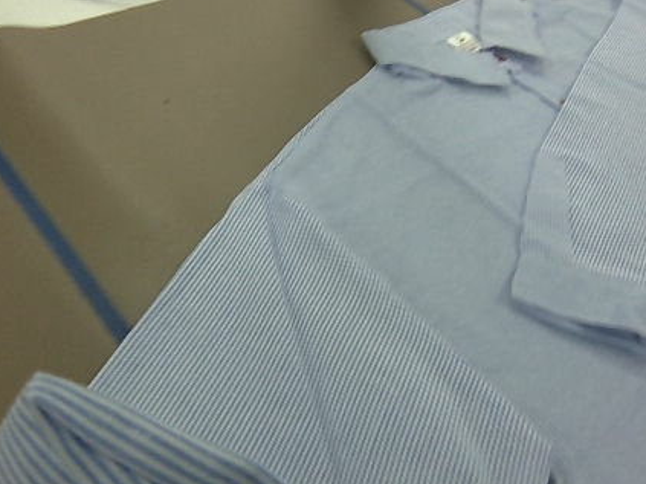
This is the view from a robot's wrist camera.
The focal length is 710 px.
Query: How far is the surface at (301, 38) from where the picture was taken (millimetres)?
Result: 573mm.
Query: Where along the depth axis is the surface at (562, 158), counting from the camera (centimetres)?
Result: 53cm.
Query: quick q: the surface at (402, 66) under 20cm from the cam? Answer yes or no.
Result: No.
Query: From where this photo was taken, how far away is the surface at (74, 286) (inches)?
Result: 14in.
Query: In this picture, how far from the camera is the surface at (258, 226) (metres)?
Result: 0.42m.
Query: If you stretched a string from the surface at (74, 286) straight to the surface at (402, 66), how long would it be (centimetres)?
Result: 33cm.
